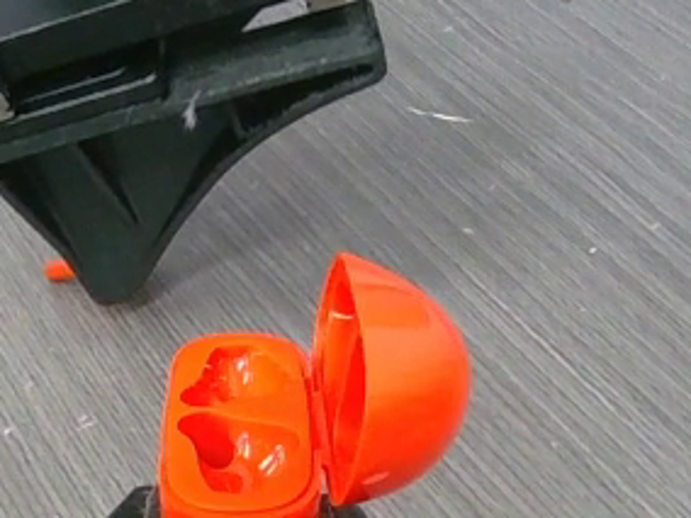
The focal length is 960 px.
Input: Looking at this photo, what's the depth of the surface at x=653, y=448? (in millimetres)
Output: Around 285mm.
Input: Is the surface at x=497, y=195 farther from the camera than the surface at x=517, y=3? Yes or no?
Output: No.
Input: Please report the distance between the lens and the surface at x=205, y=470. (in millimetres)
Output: Around 118mm.
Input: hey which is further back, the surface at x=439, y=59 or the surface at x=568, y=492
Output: The surface at x=439, y=59.
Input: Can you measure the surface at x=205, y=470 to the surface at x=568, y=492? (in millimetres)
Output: Around 179mm.
